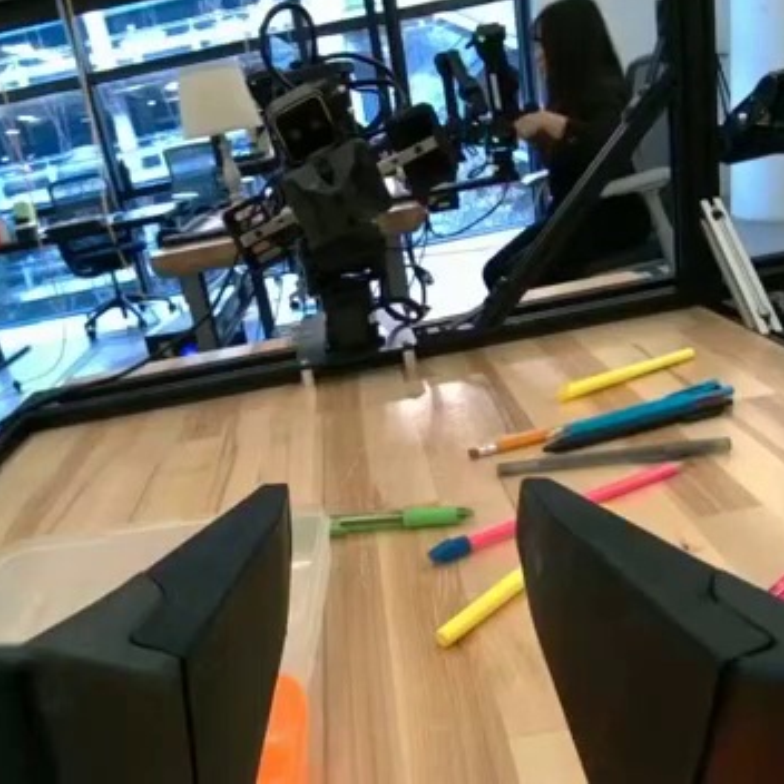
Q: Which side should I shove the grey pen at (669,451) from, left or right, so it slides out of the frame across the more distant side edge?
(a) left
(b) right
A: b
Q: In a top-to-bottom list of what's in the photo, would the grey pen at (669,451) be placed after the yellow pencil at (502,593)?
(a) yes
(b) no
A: b
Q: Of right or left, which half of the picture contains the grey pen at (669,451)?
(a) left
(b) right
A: b
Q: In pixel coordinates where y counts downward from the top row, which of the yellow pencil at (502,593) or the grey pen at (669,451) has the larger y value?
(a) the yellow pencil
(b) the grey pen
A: a
